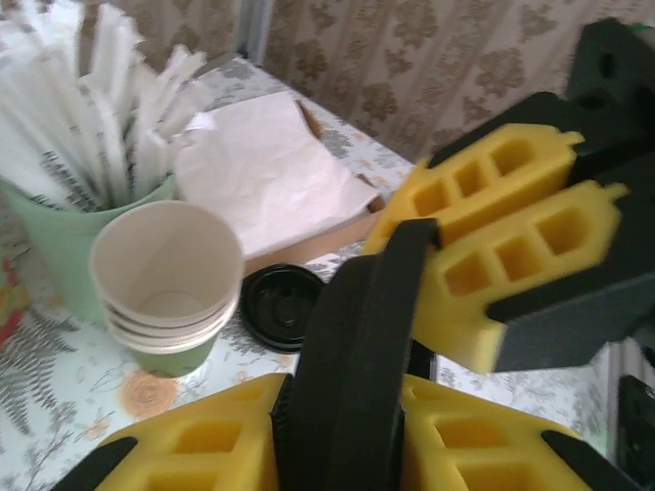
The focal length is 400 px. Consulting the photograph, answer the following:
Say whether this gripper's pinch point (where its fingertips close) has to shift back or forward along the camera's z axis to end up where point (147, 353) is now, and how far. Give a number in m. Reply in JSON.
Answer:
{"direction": "forward", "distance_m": 0.165}

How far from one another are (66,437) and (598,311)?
14.40 inches

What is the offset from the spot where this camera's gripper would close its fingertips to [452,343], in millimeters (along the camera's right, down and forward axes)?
(28, -10, 5)

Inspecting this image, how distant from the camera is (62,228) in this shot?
0.250m

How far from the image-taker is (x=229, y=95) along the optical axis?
602 mm

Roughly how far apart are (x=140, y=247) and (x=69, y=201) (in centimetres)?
5.2

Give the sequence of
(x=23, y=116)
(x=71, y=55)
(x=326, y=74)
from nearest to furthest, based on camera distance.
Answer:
(x=23, y=116) < (x=71, y=55) < (x=326, y=74)

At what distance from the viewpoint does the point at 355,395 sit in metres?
0.060

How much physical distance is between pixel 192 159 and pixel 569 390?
0.516m

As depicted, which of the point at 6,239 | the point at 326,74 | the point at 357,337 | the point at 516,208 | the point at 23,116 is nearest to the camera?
the point at 357,337

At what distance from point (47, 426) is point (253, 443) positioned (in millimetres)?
335

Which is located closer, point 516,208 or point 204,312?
point 516,208

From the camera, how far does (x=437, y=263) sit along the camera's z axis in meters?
0.101

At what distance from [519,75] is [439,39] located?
0.402ft

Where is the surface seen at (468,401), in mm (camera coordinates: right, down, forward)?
(26, 29, 75)

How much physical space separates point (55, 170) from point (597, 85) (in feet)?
0.940

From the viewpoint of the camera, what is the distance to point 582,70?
11.4 centimetres

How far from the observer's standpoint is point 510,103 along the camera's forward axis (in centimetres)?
57.3

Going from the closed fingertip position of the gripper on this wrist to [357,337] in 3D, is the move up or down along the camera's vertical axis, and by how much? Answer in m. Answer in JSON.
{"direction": "up", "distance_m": 0.019}

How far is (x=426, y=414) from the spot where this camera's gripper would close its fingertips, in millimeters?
29

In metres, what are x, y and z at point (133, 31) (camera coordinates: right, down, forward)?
(-0.131, -0.143, 0.262)

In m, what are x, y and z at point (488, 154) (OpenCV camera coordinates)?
(0.042, -0.025, 0.107)

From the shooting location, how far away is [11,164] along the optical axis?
0.217 m

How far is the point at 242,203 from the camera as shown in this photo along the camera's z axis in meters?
0.435

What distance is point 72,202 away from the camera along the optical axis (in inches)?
10.13

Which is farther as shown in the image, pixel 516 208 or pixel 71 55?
pixel 71 55

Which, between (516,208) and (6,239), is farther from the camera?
(6,239)
